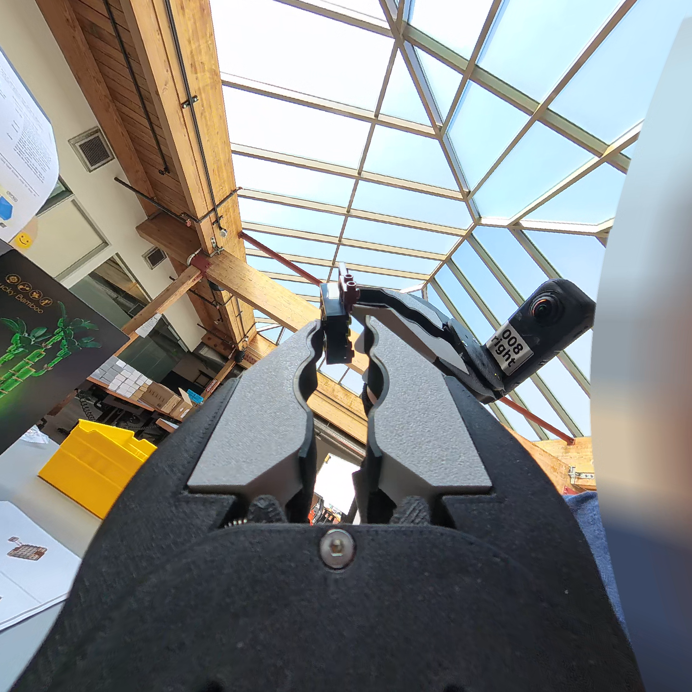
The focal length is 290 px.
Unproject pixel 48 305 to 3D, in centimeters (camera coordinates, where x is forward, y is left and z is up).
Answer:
(38.4, 39.4, 5.4)

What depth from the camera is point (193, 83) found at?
304.5 cm

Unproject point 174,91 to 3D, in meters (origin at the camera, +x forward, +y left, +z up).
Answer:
(2.923, 1.726, 2.568)

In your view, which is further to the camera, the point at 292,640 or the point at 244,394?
the point at 244,394

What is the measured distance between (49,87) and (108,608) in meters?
5.20

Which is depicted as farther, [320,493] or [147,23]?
[320,493]

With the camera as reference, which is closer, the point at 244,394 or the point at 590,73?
the point at 244,394

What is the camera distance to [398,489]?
6.9cm

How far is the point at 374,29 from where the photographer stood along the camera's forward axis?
10.022ft

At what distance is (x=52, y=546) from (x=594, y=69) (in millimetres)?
4238

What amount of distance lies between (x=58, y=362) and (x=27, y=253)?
5324 millimetres

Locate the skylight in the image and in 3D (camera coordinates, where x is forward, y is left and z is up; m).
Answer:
[374, 150], at (4.251, -0.420, 2.868)

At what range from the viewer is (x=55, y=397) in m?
0.43

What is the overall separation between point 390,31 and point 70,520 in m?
4.53

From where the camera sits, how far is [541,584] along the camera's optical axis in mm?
49

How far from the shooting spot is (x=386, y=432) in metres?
0.08

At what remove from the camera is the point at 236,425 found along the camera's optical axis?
0.08 meters

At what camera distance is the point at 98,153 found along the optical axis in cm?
386.2
